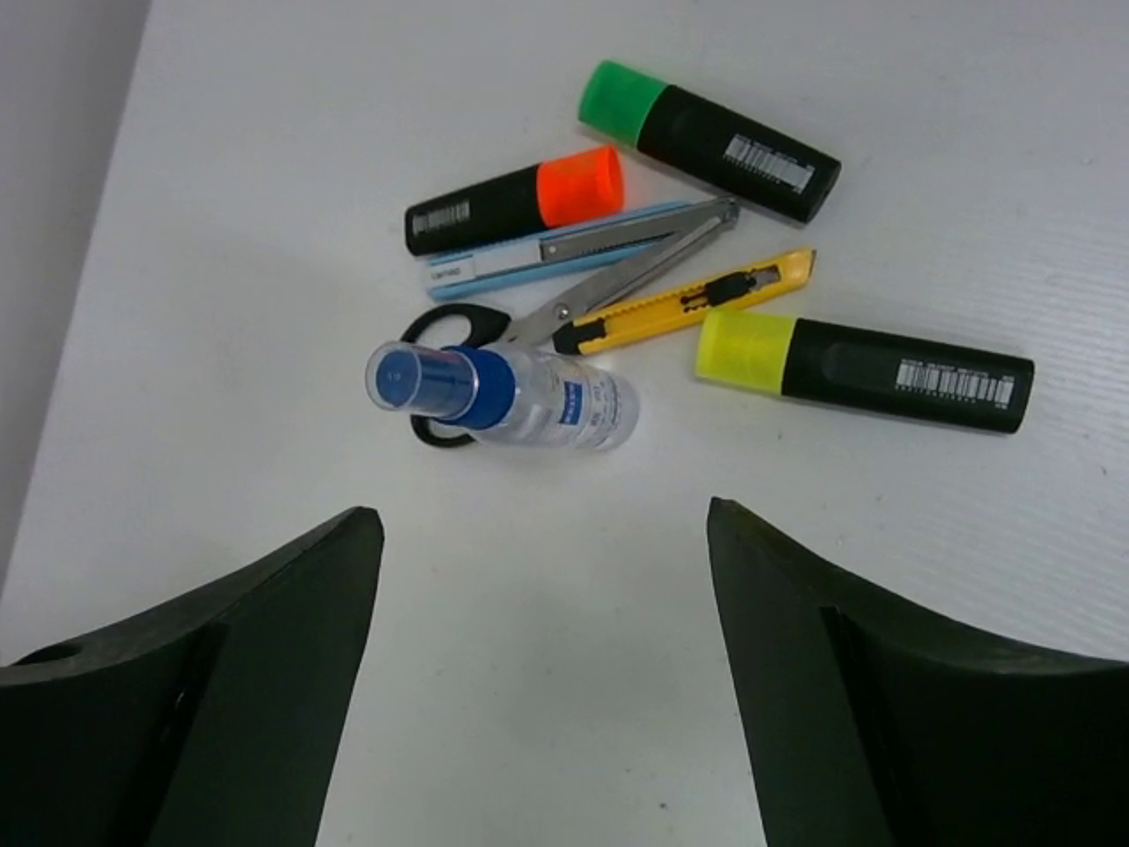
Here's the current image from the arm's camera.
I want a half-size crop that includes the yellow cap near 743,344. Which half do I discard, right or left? Left.
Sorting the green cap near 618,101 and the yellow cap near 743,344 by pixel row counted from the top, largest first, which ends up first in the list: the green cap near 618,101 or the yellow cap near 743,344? The yellow cap.
